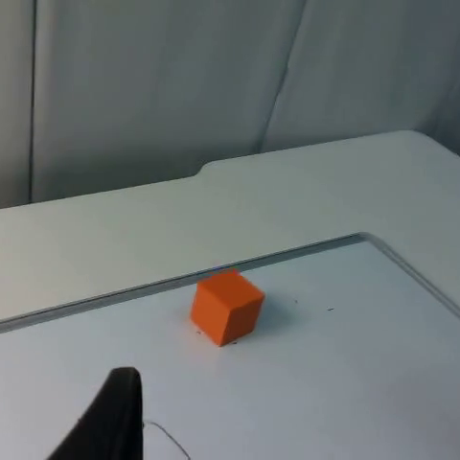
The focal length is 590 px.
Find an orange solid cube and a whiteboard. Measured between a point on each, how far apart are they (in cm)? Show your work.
Orange solid cube: at (226, 307), depth ≈ 56.2 cm
Whiteboard: at (352, 368), depth ≈ 59.7 cm
Gap in the image plane ≈ 14.5 cm
Depth gap = 59.7 - 56.2 = 3.5 cm
Total distance = √(gap in the image plane² + depth gap²) = √(14.5² + 3.5²) = 14.9 cm
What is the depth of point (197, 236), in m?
0.748
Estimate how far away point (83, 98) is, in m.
0.773
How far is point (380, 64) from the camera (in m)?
0.998
